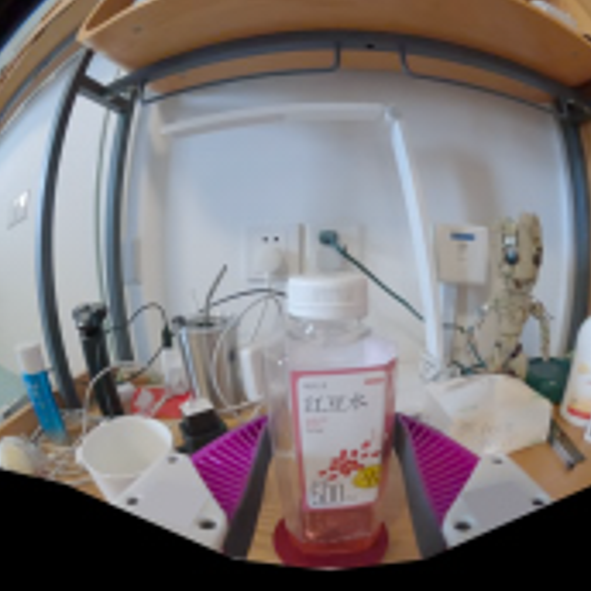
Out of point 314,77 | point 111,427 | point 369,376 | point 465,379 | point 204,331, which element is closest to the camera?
point 369,376

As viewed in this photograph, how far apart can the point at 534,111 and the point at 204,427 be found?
73.2 centimetres

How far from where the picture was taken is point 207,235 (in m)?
0.46

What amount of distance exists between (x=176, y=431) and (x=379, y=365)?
297 mm

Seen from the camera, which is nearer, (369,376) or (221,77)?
(369,376)

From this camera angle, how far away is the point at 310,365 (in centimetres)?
12.6

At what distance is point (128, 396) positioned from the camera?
1.236 ft

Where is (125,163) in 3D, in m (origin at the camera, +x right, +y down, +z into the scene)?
(-0.313, -0.233, 0.434)

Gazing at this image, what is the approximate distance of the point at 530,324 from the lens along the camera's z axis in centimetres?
41.2

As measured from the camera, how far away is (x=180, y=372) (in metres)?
0.40

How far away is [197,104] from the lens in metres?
0.43

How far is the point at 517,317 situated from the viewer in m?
0.29

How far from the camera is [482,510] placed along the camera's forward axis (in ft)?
0.19

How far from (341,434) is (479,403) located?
18.7cm

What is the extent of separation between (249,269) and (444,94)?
440 millimetres

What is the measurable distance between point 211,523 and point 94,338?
0.33 meters

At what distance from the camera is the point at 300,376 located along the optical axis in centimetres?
12.6

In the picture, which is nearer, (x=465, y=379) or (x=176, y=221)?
(x=465, y=379)

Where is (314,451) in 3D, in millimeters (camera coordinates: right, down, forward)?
(7, 75, 131)

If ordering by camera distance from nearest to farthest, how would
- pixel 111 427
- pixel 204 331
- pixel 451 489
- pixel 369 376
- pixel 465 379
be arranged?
pixel 451 489 < pixel 369 376 < pixel 111 427 < pixel 465 379 < pixel 204 331

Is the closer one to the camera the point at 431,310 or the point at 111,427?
the point at 111,427

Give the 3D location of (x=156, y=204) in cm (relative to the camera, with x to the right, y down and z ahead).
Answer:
(-24.3, -15.4, 46.1)

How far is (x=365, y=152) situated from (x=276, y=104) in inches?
6.54
